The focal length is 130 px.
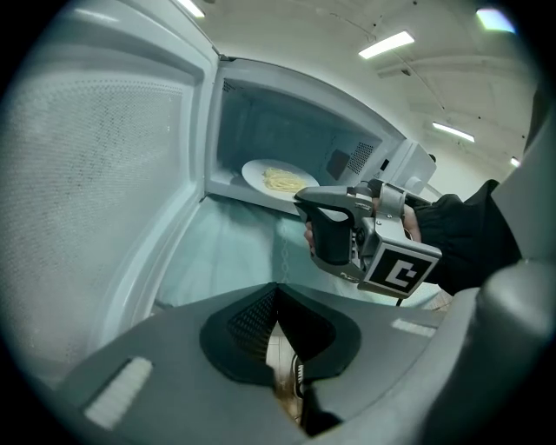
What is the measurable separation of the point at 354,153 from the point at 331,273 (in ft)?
0.88

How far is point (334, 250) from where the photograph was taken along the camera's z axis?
5.94 inches

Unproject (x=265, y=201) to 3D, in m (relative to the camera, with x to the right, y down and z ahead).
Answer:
(-0.028, -0.042, 0.293)

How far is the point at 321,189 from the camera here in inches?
7.15

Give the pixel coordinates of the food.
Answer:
[281, 180]

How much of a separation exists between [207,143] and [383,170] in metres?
0.33

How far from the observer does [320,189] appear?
7.14 inches

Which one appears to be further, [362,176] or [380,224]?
[362,176]

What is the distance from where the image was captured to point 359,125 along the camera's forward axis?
16.7cm

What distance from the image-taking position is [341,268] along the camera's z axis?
0.14 meters

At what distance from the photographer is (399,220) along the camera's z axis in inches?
4.23

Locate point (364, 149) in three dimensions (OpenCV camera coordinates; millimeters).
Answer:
(178, -144, 223)

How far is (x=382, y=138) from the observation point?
17.1cm

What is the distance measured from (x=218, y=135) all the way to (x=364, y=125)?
0.842 ft

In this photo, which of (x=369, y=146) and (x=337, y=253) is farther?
(x=369, y=146)

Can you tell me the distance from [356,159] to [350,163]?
22mm

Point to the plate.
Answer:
[256,172]

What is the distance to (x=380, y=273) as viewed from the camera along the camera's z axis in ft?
0.33

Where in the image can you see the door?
(95, 191)

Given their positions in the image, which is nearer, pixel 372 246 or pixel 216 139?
pixel 372 246
